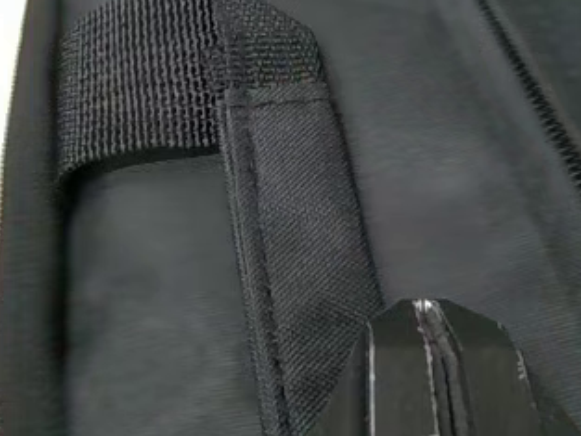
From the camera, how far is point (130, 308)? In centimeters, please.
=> 11.7
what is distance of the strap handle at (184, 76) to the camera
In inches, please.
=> 5.3
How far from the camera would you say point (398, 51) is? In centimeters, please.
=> 13.4
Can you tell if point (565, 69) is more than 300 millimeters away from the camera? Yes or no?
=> No
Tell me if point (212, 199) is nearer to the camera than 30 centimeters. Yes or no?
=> Yes
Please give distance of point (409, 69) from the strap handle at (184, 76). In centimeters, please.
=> 4.0
